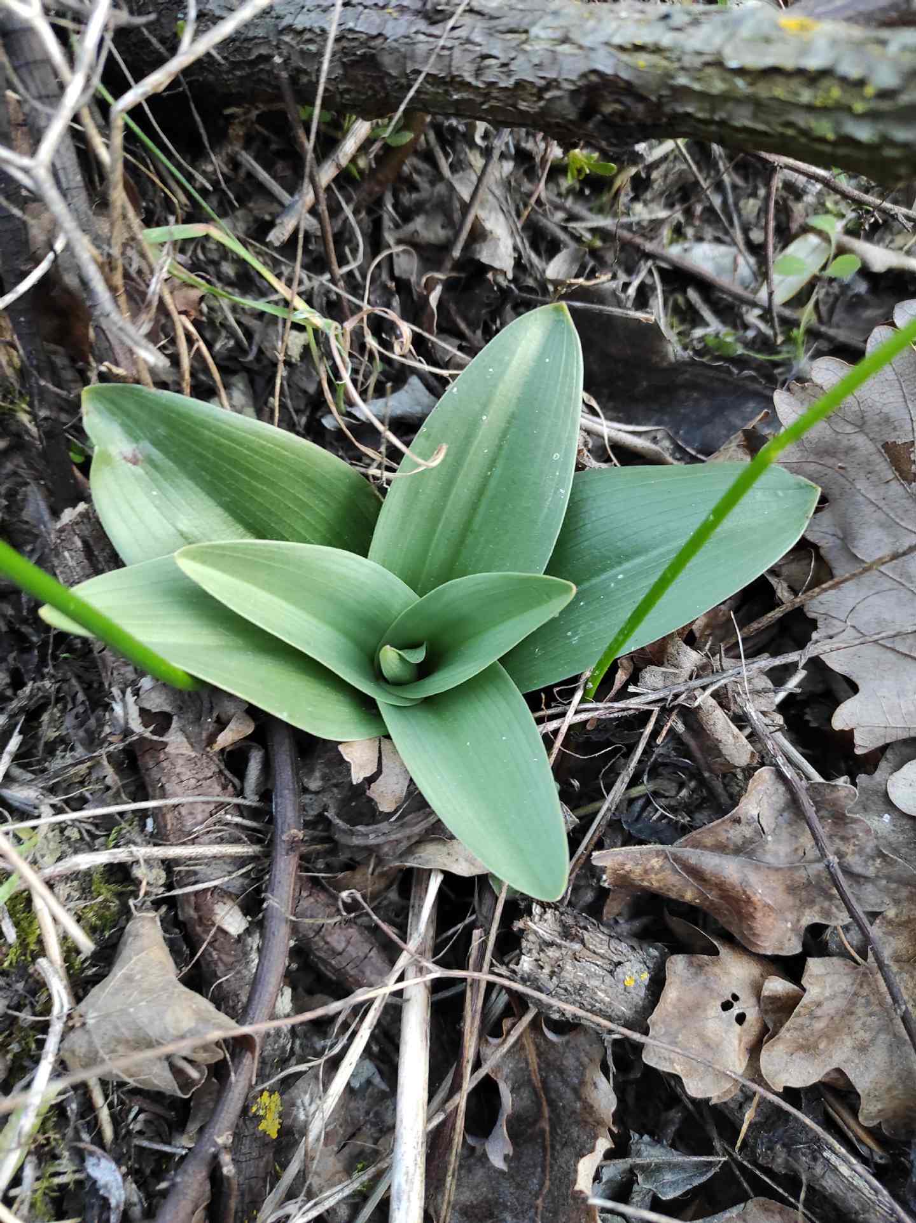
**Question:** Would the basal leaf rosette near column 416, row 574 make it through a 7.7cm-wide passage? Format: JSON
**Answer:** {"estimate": false}

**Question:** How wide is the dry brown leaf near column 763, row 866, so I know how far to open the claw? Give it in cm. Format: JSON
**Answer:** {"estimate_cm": 4.7}

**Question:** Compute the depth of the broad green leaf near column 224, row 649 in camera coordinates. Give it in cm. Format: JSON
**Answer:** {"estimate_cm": 21.4}

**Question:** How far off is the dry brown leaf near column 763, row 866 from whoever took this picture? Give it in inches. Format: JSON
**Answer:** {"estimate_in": 9.2}

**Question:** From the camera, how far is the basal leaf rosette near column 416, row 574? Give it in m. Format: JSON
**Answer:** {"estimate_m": 0.243}

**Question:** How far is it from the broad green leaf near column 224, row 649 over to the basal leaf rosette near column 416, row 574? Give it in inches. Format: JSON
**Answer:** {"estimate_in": 2.2}

